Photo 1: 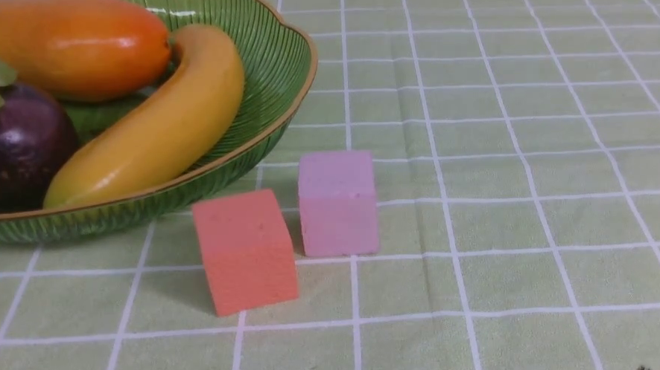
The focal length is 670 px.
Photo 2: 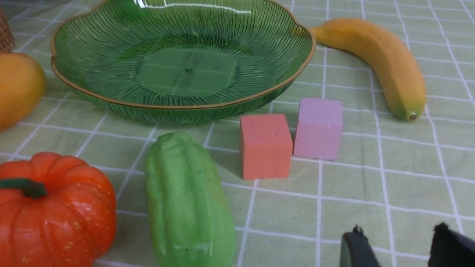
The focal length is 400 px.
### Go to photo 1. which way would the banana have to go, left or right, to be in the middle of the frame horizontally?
Right

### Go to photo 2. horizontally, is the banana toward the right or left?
Right

